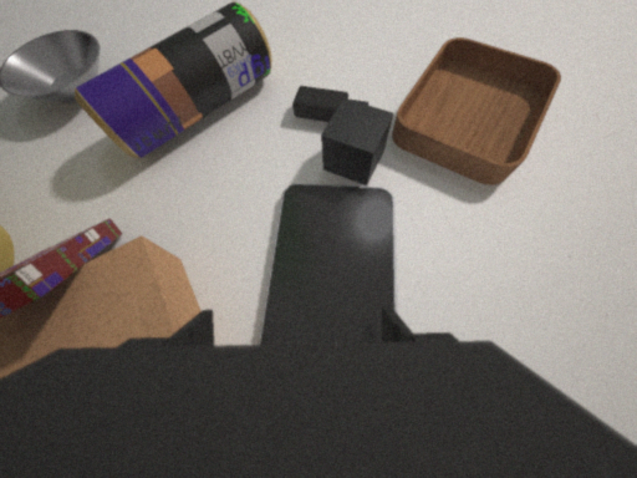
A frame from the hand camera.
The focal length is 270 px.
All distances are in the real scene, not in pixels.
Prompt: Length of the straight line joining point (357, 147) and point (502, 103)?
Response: 0.139 m

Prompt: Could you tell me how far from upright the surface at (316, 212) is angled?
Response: 90°

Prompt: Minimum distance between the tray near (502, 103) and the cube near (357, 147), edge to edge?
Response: 0.010 m

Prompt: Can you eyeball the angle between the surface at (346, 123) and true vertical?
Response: 90°

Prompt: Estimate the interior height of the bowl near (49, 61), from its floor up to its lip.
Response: 0.021 m

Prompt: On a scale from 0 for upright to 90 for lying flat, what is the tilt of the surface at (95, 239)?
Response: 0°

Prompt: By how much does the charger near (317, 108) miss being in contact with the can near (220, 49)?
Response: 0.030 m

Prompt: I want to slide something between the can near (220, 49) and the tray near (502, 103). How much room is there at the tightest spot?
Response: 0.109 m

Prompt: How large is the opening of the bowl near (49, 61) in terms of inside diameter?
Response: 0.078 m

